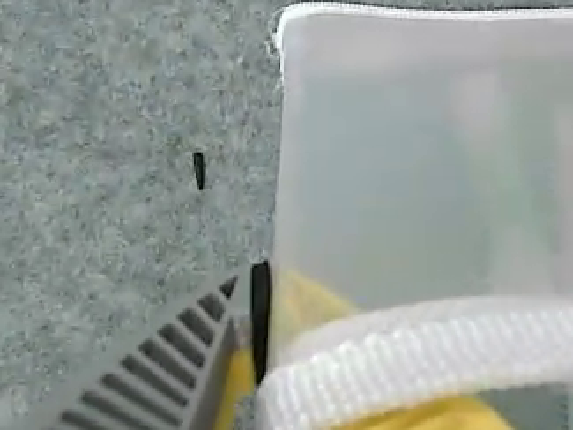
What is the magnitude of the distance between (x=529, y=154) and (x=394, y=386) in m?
0.15

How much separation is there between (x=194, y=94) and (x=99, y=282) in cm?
7.0

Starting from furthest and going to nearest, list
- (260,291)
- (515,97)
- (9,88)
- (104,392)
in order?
(9,88), (515,97), (260,291), (104,392)

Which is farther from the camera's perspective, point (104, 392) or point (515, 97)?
point (515, 97)

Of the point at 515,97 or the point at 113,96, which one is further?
the point at 113,96

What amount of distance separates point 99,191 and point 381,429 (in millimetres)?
203

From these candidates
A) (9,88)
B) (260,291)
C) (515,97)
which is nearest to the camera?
(260,291)

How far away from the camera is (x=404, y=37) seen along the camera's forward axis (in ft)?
0.73

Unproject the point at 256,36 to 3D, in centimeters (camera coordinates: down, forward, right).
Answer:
(-6.2, 27.4, -1.0)

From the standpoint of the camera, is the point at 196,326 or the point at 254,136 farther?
the point at 254,136

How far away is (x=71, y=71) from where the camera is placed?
0.867 ft

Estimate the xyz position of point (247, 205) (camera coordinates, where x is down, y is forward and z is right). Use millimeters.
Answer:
(-3, 274, -13)

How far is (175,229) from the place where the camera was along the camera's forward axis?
0.27 m

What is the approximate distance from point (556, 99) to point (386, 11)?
0.06 metres

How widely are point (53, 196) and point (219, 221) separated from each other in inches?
2.14

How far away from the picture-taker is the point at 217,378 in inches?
3.38

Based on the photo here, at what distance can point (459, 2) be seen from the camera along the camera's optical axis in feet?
0.93

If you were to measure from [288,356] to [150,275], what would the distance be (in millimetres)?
187

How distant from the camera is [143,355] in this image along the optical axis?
86 mm

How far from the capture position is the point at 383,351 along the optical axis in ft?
0.27

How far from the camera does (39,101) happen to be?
0.862 feet

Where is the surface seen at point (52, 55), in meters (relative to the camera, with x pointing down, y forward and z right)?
(-0.053, 0.263, -0.077)

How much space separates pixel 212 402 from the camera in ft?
0.28
